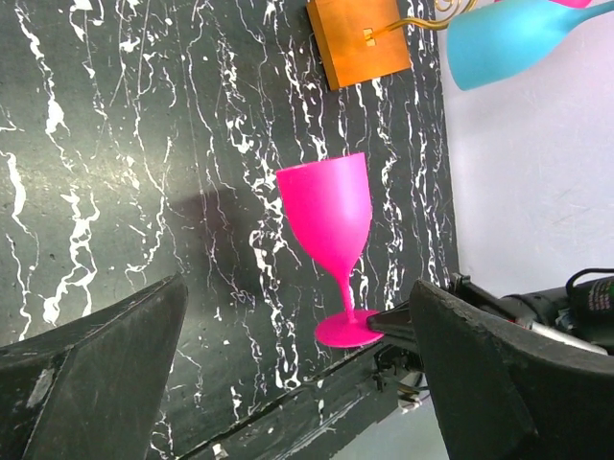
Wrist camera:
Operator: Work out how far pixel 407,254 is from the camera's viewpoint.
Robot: 68.2 centimeters
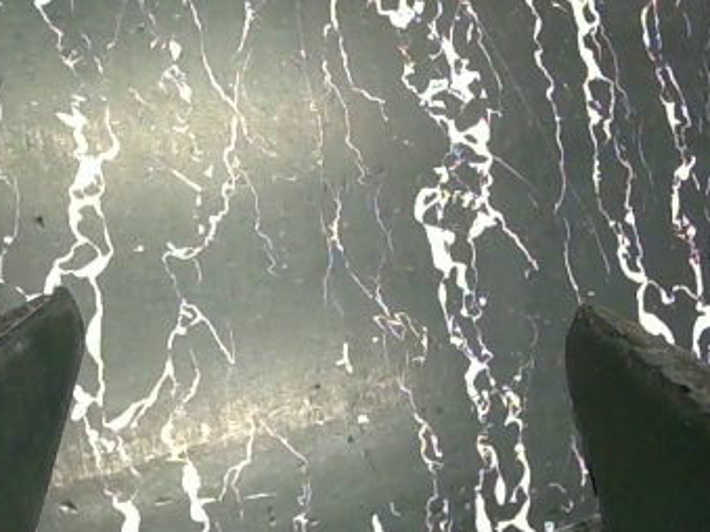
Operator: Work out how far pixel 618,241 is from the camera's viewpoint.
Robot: 52.5 centimeters
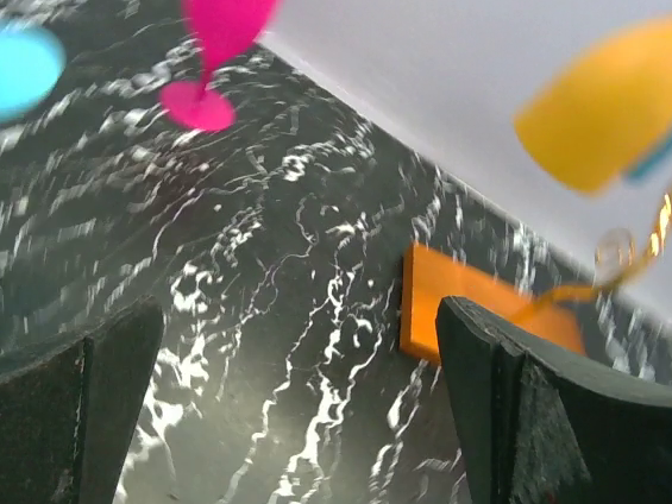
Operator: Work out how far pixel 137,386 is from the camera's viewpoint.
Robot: 12.5 centimeters
